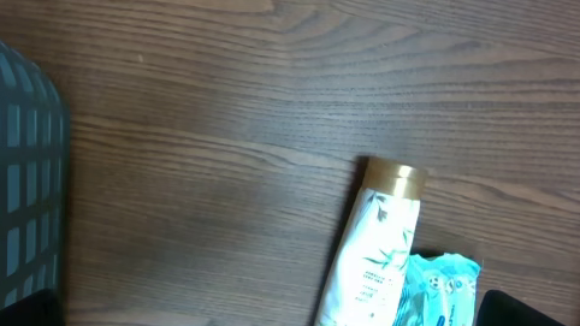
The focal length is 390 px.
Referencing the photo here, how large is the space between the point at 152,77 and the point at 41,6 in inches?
4.18

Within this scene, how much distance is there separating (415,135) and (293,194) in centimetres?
12.1

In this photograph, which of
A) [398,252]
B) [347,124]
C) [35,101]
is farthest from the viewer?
[347,124]

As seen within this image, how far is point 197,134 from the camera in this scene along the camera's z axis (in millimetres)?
332

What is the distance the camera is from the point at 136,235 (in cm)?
33.0

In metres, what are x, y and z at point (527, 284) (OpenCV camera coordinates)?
(0.224, 0.115, 0.378)

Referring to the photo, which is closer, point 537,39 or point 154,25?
point 154,25

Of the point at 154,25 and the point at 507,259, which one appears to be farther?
the point at 507,259

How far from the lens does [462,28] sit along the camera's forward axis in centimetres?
35.7

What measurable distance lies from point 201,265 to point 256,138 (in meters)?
0.121

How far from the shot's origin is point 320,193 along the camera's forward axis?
1.142ft

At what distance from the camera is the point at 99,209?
0.325 metres

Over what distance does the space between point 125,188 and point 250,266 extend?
0.422ft

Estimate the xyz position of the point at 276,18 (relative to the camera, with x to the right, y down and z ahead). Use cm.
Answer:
(-1.2, -12.3, 33.5)

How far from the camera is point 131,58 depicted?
12.66 inches

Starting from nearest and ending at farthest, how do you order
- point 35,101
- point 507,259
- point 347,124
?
point 35,101, point 347,124, point 507,259

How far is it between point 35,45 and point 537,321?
1.221 ft

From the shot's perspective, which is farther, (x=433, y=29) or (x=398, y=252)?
(x=433, y=29)

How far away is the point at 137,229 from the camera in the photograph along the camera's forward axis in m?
0.330

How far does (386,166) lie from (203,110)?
0.522ft

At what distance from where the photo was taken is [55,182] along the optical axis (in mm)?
290

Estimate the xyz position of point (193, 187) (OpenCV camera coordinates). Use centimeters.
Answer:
(-8.4, 2.1, 33.4)

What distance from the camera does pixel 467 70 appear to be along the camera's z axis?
0.360 m
